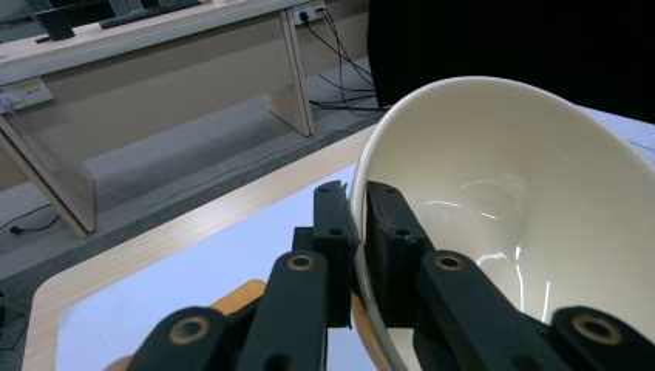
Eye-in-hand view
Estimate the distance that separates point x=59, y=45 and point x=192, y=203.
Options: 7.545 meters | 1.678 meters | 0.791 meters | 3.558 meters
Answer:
0.791 meters
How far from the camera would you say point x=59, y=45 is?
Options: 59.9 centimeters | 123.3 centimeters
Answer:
123.3 centimeters
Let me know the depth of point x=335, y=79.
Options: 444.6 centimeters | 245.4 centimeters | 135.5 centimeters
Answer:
245.4 centimeters
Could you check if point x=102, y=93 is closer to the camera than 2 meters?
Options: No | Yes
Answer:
Yes
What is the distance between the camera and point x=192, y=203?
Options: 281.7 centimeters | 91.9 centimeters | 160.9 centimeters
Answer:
160.9 centimeters
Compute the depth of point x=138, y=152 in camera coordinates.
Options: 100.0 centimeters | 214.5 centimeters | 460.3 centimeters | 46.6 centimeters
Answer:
214.5 centimeters
